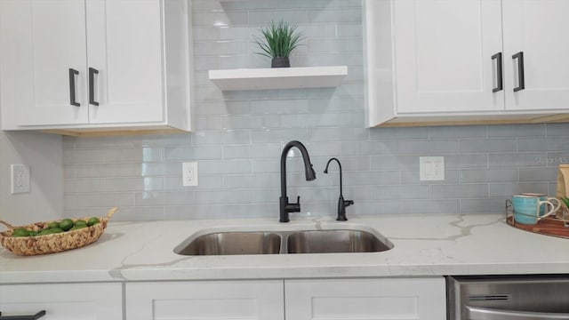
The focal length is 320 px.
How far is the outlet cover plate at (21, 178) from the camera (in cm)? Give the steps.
Edges: (19, 163), (20, 193)
Real size: about 13.0 cm
Apparent size = sqrt((20 - 19)^2 + (193 - 163)^2) = 30 px
Depth = focal length * real size / apparent size = 320 * 13.0 / 30 = 138.7 cm
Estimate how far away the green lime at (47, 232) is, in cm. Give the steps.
Edges: (37, 234), (56, 231)
Real size: about 6.5 cm
Apparent size = sqrt((56 - 37)^2 + (234 - 231)^2) = 19 px
Depth = focal length * real size / apparent size = 320 * 6.5 / 19 = 109.5 cm
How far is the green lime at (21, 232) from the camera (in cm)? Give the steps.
Edges: (12, 233), (30, 233)
Real size: about 6.0 cm
Apparent size = 30 - 12 = 18 px
Depth = focal length * real size / apparent size = 320 * 6.0 / 18 = 106.7 cm
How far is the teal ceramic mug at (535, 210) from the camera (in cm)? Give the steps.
Edges: (510, 201), (561, 204)
Real size: about 21.0 cm
Apparent size = sqrt((561 - 510)^2 + (204 - 201)^2) = 51 px
Depth = focal length * real size / apparent size = 320 * 21.0 / 51 = 131.8 cm
